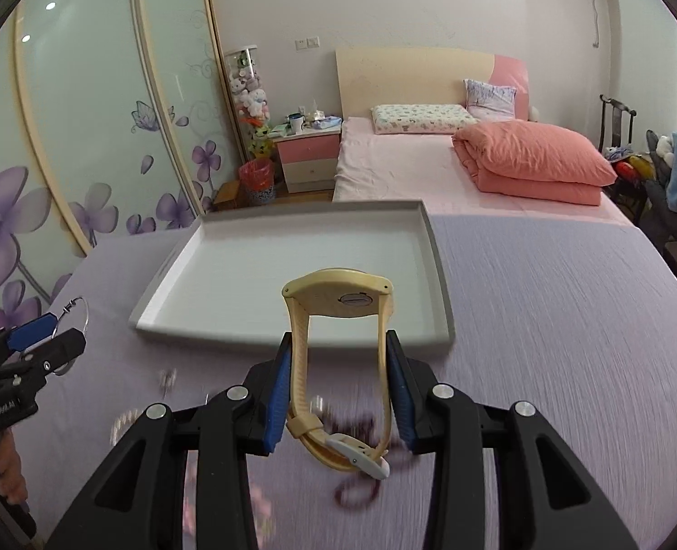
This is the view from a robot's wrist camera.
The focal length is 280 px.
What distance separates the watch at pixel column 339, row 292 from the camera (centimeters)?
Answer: Roughly 11.9 centimeters.
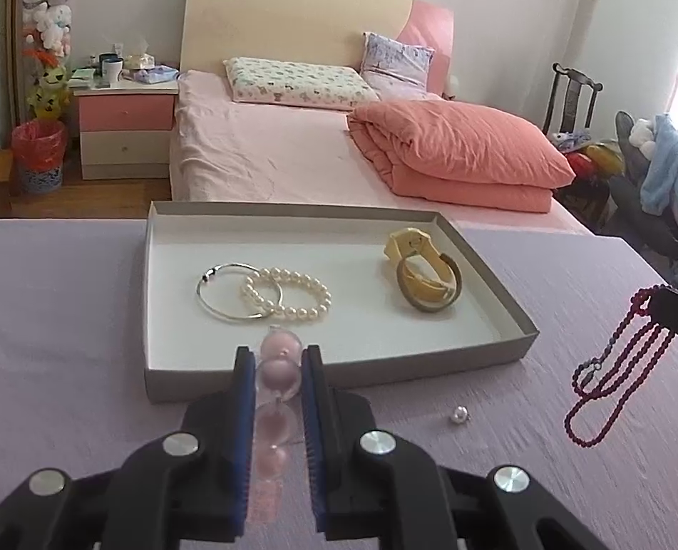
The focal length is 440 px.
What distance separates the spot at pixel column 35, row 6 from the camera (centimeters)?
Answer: Roughly 128.4 centimeters.
